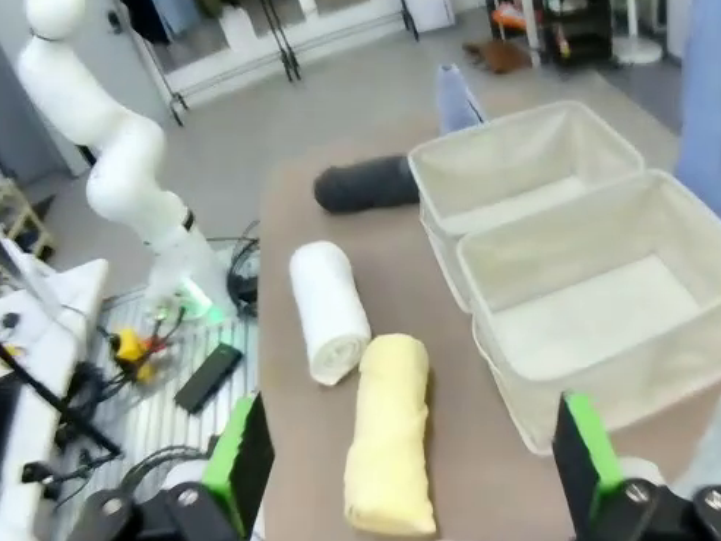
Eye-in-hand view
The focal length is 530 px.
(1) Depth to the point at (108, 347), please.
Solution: It's roughly 1.072 m from the lens.
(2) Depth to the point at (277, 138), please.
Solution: It's roughly 3.311 m from the lens.
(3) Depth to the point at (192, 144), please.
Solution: It's roughly 3.724 m from the lens.
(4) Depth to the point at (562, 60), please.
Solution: It's roughly 2.826 m from the lens.
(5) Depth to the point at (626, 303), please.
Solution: It's roughly 0.613 m from the lens.
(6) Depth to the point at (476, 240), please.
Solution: It's roughly 0.592 m from the lens.
